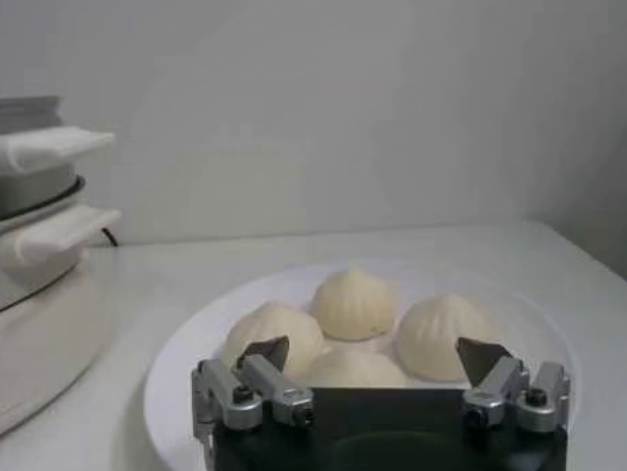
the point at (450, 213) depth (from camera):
63cm.
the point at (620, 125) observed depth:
57cm.
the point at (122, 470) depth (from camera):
29cm.
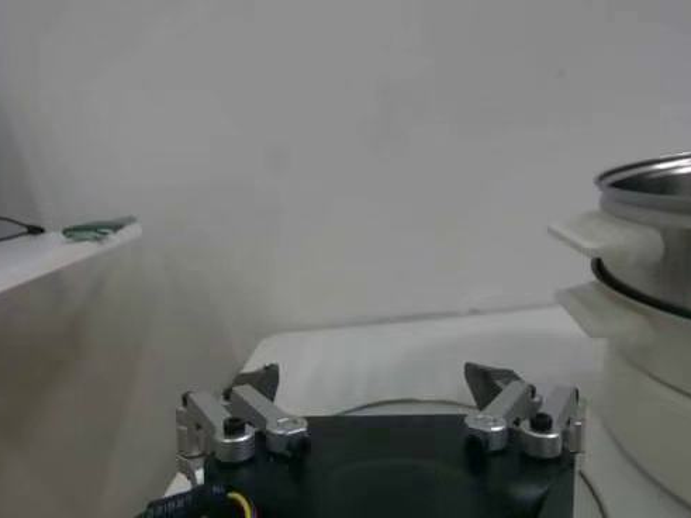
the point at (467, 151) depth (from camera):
63cm.
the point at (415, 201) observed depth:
65cm.
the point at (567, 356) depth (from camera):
53cm.
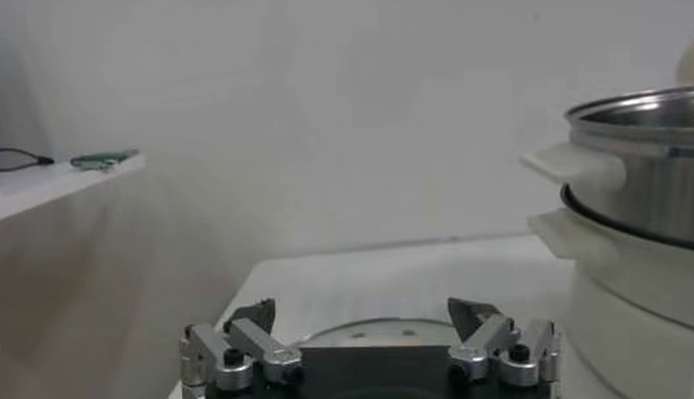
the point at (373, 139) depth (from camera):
66cm.
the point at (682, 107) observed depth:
42cm.
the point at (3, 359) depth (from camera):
82cm.
